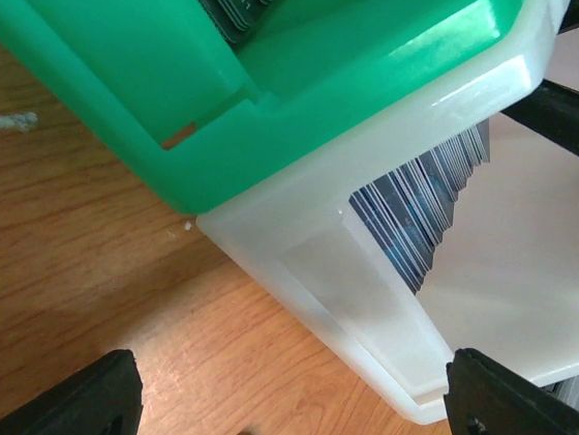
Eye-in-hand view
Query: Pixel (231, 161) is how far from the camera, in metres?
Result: About 0.076 m.
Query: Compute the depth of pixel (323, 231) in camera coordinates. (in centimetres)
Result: About 8.4 cm.
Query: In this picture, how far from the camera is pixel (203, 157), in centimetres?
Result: 7.6 cm.
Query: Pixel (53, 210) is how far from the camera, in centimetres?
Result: 9.0 cm.
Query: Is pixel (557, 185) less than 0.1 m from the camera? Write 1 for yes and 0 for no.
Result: 0
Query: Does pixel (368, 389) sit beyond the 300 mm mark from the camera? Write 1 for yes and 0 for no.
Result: 0
